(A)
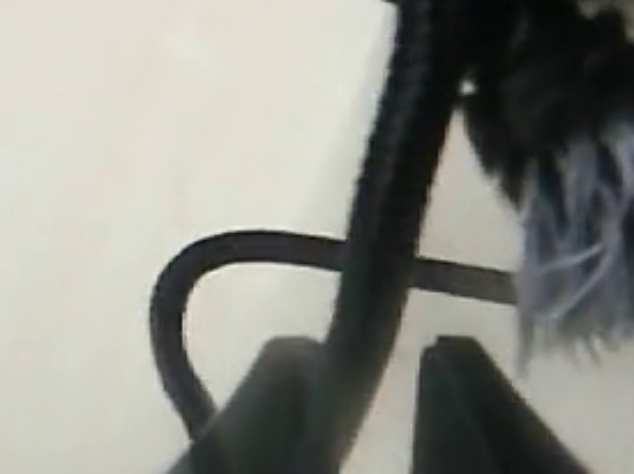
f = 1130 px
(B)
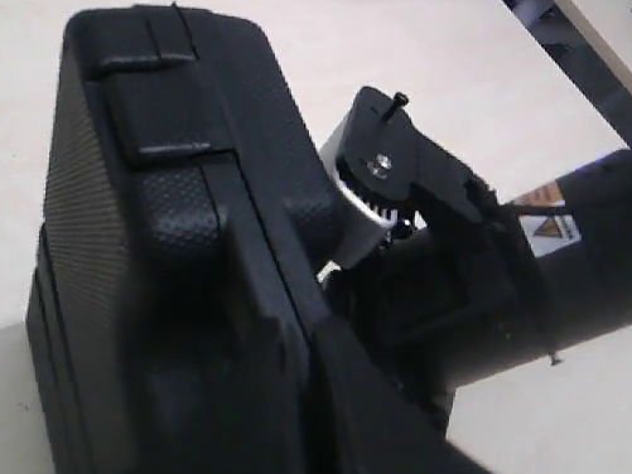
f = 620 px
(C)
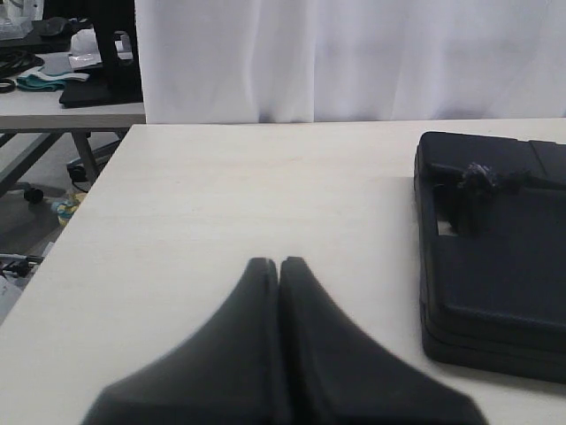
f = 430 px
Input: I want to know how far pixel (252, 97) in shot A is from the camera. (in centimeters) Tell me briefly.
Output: That's 33.9 centimeters.
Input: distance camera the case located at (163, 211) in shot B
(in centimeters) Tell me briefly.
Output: Somewhere near 12.7 centimeters.
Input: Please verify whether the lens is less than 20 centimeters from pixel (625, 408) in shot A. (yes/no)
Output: no
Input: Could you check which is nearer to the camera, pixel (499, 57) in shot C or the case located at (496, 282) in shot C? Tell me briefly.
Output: the case located at (496, 282) in shot C
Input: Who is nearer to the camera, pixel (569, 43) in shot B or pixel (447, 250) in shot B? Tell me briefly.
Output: Pixel (447, 250) in shot B is closest.
